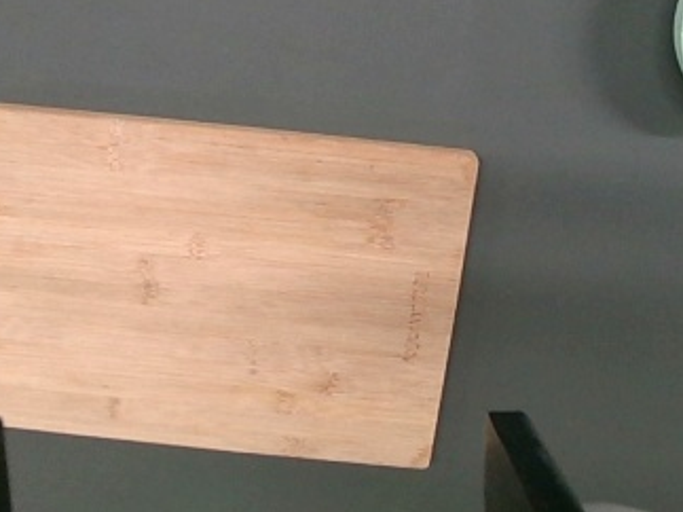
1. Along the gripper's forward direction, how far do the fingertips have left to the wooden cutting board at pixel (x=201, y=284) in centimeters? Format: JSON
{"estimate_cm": 40.1}
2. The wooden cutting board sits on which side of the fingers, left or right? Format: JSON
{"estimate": "left"}
